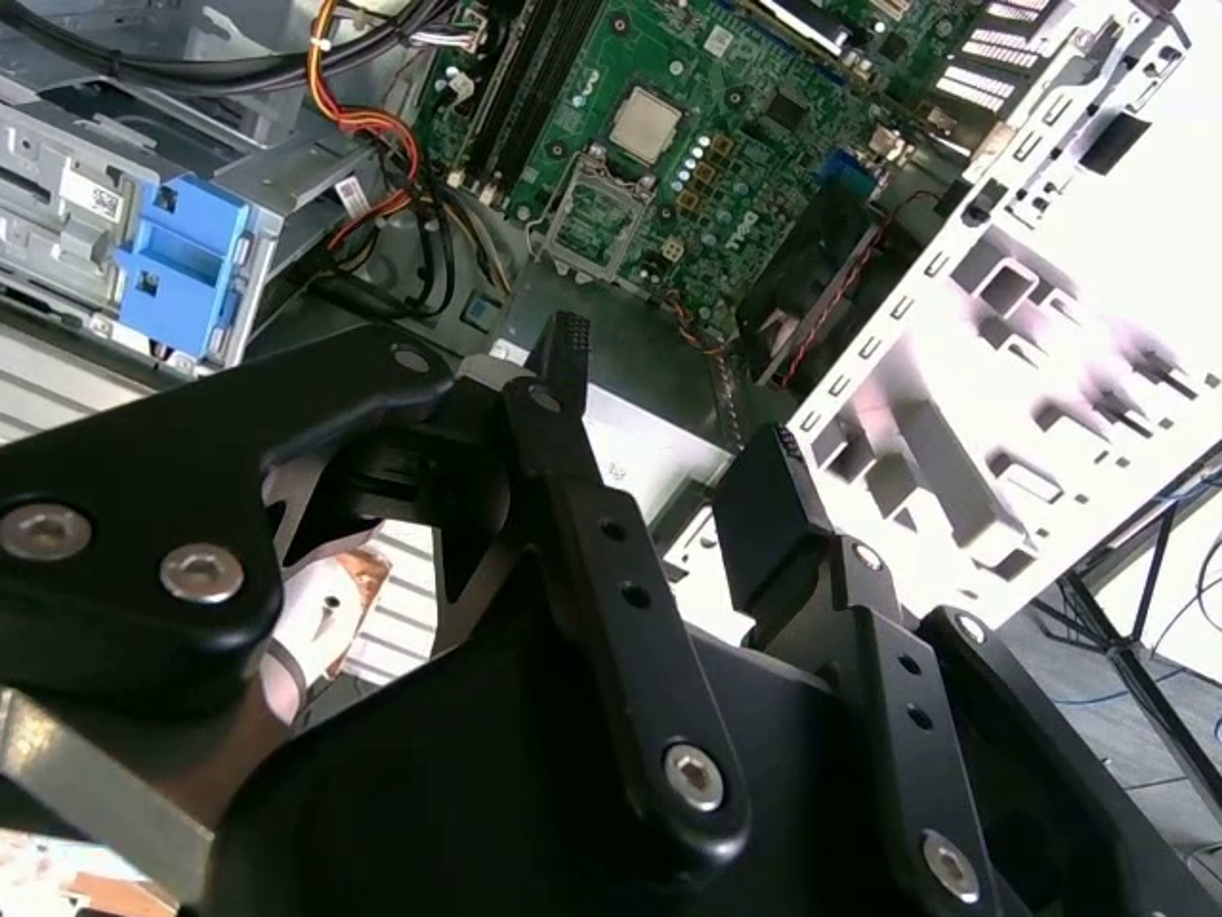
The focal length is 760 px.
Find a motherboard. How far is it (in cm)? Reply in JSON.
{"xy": [659, 138], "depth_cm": 43.5}
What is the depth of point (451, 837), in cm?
5.8
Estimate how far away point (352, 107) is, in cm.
39.2
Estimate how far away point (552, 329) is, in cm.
14.0
